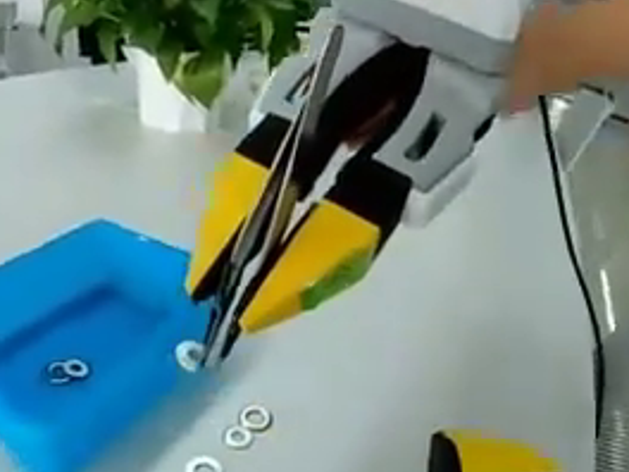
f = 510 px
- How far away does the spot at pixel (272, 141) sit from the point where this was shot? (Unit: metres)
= 0.17
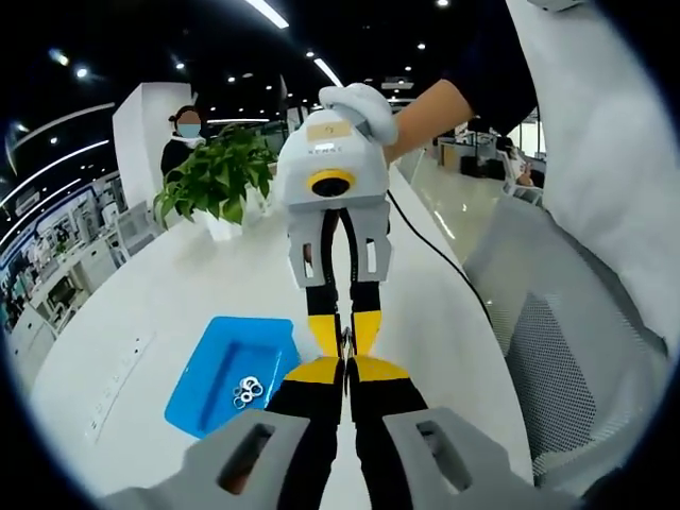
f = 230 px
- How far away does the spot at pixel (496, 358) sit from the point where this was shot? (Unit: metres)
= 0.21
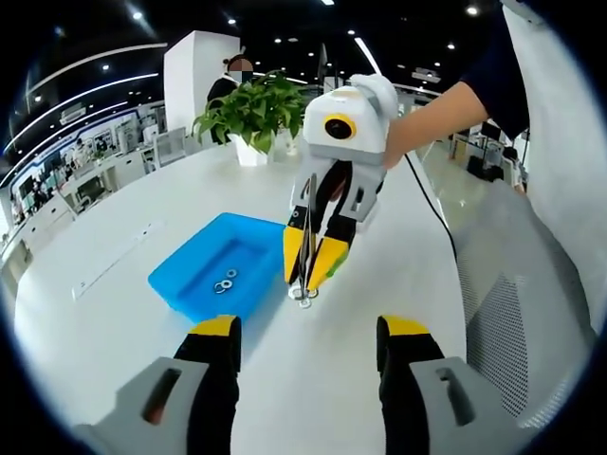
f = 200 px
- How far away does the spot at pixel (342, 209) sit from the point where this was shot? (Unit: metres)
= 0.17
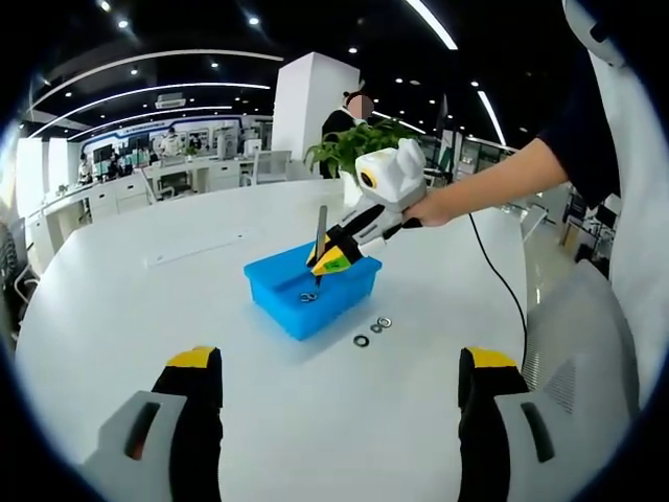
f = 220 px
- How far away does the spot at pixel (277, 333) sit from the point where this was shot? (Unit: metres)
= 0.25
